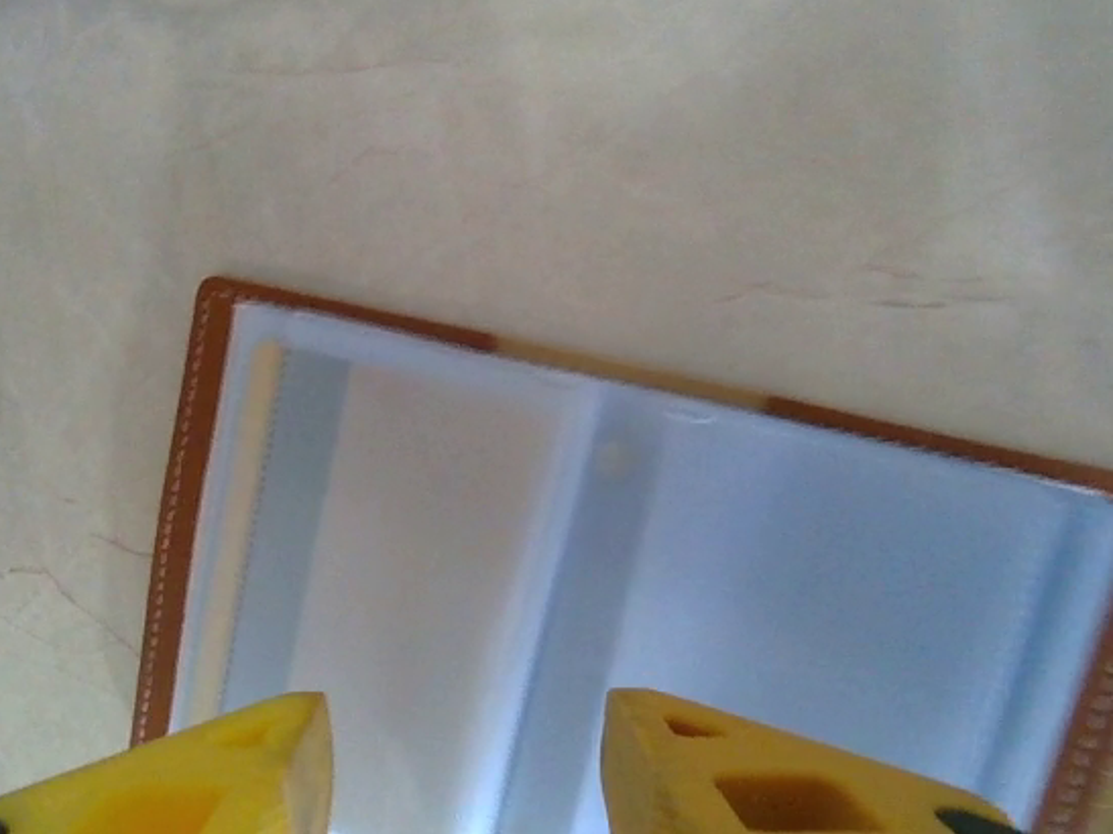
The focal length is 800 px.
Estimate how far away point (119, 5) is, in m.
0.15
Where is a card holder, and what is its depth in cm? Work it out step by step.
Location: (727, 594)
Opposite edges: (192, 571), (1048, 768)
Size in pixels = sqrt((1048 - 192)**2 + (768 - 571)**2) = 878 px
Real size ~ 14.6 cm
Distance from the camera = focal length * real size / size in pixels = 800 * 14.6 / 878 = 13.3 cm
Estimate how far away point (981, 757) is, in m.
0.11
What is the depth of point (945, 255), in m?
0.12
